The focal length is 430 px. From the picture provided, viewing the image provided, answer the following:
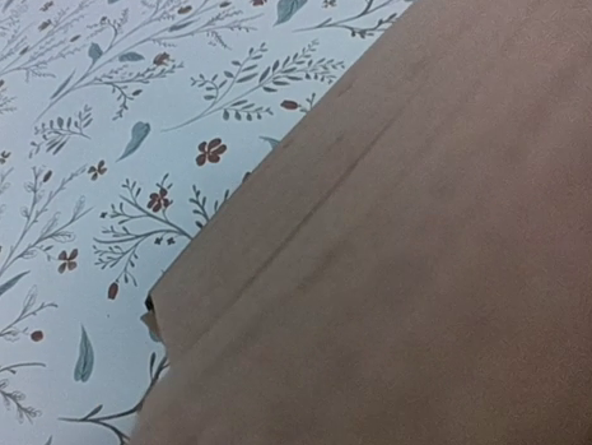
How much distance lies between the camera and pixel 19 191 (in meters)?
0.23

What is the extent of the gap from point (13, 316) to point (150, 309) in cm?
8.5

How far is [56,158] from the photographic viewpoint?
0.24 meters

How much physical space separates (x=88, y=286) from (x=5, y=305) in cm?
5.8

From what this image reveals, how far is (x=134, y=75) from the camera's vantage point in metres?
0.26

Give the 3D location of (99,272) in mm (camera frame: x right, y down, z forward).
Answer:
(-95, 24, 195)

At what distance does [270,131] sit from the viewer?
0.710ft

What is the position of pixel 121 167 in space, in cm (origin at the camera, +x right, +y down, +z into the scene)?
(-9.5, -3.0, 22.3)

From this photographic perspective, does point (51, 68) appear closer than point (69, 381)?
No

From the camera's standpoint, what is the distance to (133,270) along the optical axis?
0.633 ft

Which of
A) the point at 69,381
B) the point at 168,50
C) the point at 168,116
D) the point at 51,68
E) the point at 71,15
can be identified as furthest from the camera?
the point at 71,15

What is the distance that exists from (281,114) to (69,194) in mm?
127

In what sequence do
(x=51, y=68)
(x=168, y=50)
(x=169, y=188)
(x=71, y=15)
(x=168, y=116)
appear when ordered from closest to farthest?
1. (x=169, y=188)
2. (x=168, y=116)
3. (x=168, y=50)
4. (x=51, y=68)
5. (x=71, y=15)

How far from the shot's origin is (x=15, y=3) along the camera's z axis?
369 mm

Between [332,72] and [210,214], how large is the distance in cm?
10.4

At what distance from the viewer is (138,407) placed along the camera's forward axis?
163 mm

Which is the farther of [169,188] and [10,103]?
[10,103]

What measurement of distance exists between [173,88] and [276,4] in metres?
0.09

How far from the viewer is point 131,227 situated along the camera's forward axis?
0.20 m

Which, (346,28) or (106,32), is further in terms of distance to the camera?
(106,32)

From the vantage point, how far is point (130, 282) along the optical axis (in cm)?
19.0

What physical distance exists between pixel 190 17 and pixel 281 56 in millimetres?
89

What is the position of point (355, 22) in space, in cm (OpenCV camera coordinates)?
(3.7, -12.3, 24.7)
